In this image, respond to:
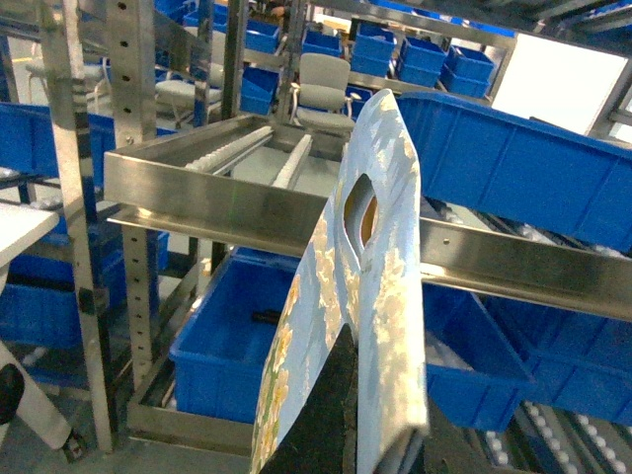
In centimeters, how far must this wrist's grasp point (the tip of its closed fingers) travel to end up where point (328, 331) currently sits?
1.8

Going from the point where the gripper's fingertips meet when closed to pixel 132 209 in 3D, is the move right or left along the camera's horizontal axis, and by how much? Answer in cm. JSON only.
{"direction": "left", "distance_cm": 30.1}

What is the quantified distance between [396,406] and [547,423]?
1301 millimetres

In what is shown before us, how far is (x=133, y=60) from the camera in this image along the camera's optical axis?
620mm

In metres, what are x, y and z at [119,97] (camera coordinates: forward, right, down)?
(0.647, -0.335, -0.246)

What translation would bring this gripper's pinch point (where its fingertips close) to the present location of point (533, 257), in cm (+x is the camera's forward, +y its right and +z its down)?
(50.4, 31.2, -0.6)

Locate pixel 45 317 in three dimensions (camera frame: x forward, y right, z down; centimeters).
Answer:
(102.6, -72.4, 18.5)

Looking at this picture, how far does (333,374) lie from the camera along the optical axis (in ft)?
0.250

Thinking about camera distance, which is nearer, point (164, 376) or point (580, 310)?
point (580, 310)

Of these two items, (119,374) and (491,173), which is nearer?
(491,173)

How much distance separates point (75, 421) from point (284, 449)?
4.611 feet

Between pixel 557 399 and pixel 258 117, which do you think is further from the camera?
pixel 258 117

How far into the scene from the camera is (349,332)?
0.282ft

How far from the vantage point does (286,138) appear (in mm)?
1428

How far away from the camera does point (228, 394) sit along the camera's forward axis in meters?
0.847

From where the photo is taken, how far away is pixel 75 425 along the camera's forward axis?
1.154m

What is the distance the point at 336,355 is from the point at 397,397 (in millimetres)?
19

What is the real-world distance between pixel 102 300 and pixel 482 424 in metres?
0.935

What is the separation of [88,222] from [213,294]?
1.207 ft

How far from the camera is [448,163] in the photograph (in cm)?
70.1

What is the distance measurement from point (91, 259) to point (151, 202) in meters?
0.305

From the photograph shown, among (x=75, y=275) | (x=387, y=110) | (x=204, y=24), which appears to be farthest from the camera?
(x=204, y=24)

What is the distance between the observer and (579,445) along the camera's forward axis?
106.6cm

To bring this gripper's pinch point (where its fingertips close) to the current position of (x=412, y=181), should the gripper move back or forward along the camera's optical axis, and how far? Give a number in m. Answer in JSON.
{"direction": "back", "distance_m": 0.022}

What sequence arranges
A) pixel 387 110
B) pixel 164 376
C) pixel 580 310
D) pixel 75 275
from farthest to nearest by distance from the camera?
1. pixel 164 376
2. pixel 75 275
3. pixel 580 310
4. pixel 387 110

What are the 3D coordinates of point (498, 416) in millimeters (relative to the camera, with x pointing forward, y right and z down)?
(959, 423, 413)

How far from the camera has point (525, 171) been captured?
0.700 m
